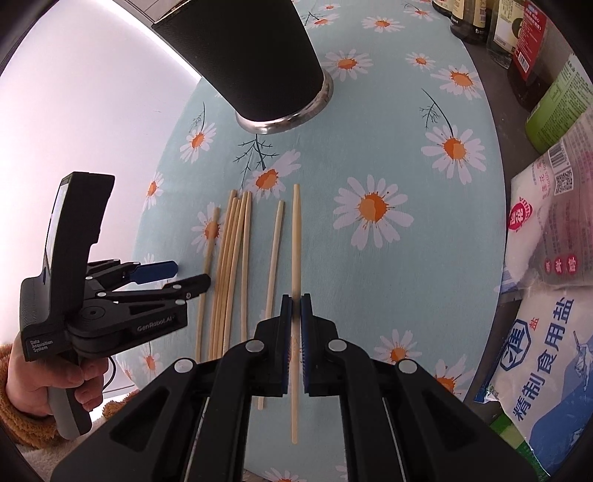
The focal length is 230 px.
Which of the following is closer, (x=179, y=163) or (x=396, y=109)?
(x=396, y=109)

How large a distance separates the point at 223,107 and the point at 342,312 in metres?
0.282

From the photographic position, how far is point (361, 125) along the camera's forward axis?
18.3 cm

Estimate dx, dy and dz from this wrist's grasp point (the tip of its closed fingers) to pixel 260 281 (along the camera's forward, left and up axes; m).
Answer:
(0.064, 0.030, 0.006)

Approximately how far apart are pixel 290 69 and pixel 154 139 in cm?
145.5

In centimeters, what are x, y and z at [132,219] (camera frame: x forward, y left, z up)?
(117.0, 102.3, 16.9)

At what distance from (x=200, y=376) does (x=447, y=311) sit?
0.164 metres

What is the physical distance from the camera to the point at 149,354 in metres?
0.235

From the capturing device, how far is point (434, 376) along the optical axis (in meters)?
0.131

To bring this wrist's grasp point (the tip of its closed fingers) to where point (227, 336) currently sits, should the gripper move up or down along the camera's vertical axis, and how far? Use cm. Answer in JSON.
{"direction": "down", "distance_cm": 4.8}

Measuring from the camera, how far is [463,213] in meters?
0.142

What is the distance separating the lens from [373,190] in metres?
0.171

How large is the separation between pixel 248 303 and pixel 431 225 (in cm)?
16.6

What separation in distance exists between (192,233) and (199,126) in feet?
0.509

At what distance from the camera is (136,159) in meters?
1.080

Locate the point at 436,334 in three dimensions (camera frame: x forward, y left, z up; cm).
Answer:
(13.7, -10.6, -6.6)

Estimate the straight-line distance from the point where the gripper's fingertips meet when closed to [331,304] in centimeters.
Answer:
5.0

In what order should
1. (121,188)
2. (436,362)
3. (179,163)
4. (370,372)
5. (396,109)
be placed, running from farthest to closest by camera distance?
(121,188) > (179,163) > (396,109) > (436,362) > (370,372)

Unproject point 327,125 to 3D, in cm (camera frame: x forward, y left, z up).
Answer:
(19.4, -3.2, 11.4)

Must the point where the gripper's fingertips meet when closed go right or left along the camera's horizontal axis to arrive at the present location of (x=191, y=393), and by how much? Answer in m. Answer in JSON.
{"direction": "left", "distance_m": 0.035}

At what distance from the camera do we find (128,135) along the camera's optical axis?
0.967 metres

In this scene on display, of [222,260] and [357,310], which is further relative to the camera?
[222,260]

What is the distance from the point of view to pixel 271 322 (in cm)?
9.6

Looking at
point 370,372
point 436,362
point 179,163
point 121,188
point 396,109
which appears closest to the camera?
point 370,372

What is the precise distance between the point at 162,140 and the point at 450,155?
5.239ft

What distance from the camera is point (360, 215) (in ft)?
0.564

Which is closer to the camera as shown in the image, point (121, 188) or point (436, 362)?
point (436, 362)
